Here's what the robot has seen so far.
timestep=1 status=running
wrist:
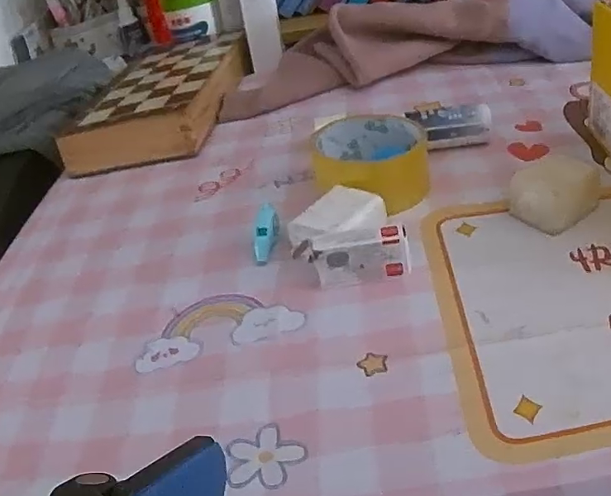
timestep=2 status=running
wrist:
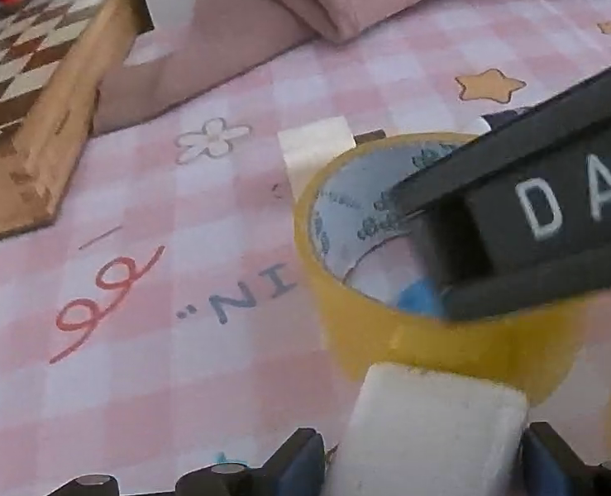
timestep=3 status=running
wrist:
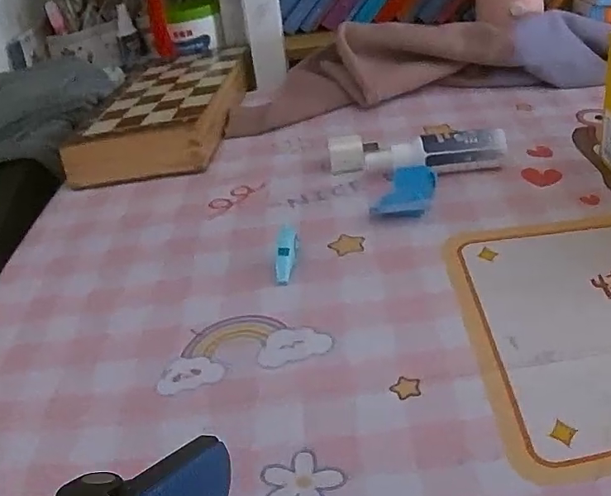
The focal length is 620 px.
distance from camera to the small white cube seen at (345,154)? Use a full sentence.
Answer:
The distance between the lens and the small white cube seen at (345,154) is 0.521 meters.
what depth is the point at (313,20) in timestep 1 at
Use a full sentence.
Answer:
The point at (313,20) in timestep 1 is at a depth of 0.776 meters.
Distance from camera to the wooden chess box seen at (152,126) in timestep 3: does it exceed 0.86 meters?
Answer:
Nope
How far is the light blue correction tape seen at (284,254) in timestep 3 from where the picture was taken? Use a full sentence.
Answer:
Measured from the camera, the light blue correction tape seen at (284,254) in timestep 3 is 0.415 meters away.
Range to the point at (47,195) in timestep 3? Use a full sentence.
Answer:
The range from the camera to the point at (47,195) in timestep 3 is 0.606 meters.
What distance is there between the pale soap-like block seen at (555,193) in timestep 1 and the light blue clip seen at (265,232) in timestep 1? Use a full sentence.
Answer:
The pale soap-like block seen at (555,193) in timestep 1 and the light blue clip seen at (265,232) in timestep 1 are 0.196 meters apart.
